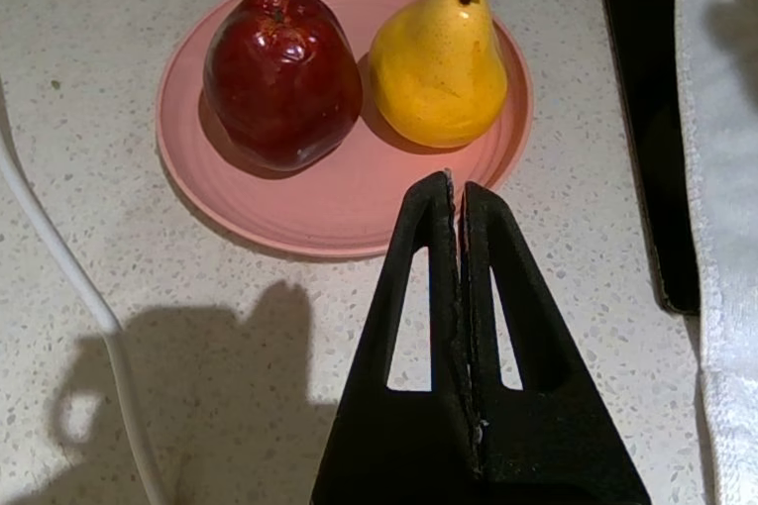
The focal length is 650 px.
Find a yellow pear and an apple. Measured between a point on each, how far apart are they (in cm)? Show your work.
Yellow pear: at (439, 77), depth ≈ 29.0 cm
Apple: at (280, 67), depth ≈ 26.8 cm
Offset across the image ≈ 6.8 cm
Depth offset = 29.0 - 26.8 = 2.2 cm
Distance = √(offset across the image² + depth offset²) = √(6.8² + 2.2²) = 7.1 cm
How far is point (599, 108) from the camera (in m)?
0.365
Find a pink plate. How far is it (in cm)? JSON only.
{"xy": [320, 211], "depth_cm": 31.6}
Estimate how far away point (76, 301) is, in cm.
29.5
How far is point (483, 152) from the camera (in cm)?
33.5
